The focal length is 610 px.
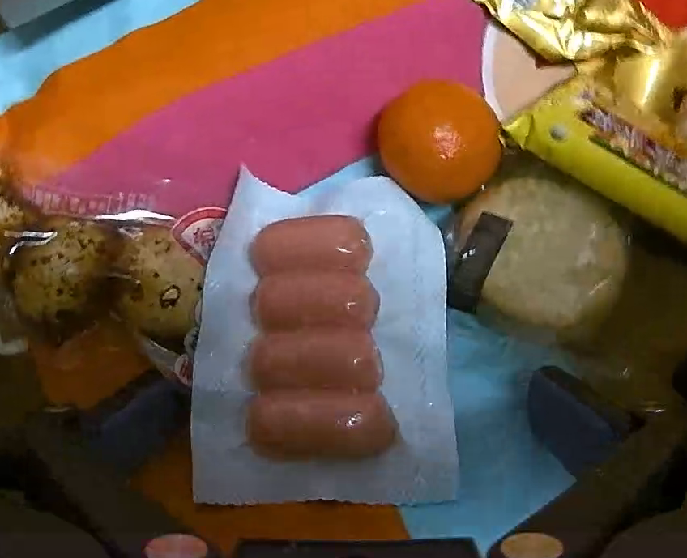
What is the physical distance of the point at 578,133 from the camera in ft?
0.515

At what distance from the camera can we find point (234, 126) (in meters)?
0.170

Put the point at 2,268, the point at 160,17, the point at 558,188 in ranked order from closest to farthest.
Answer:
the point at 2,268
the point at 558,188
the point at 160,17

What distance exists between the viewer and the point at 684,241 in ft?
0.482

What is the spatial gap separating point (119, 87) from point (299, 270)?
0.275 ft

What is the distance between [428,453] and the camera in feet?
0.466

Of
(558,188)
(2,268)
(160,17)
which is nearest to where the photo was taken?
(2,268)

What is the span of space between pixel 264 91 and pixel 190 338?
0.077 metres

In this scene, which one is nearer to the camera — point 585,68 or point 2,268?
point 2,268

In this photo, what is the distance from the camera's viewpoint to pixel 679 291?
0.506 feet

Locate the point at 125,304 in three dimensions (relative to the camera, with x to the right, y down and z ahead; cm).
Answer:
(-5.4, 0.7, 14.5)

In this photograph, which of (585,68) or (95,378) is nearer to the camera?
(95,378)

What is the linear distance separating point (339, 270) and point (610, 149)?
0.082 m

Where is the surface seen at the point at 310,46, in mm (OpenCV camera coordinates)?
(-10, -72, 179)

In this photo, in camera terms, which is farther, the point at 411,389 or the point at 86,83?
the point at 86,83

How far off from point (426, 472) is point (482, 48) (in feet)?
0.461

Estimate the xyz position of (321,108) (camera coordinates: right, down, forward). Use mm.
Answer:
(-7, -51, 177)

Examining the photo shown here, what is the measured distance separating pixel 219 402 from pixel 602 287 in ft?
0.332

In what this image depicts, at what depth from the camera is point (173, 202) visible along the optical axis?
0.162m

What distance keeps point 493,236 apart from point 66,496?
0.395 ft

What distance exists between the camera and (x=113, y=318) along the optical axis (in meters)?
0.147

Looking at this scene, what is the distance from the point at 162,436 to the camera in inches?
5.19

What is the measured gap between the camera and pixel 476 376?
6.10 inches
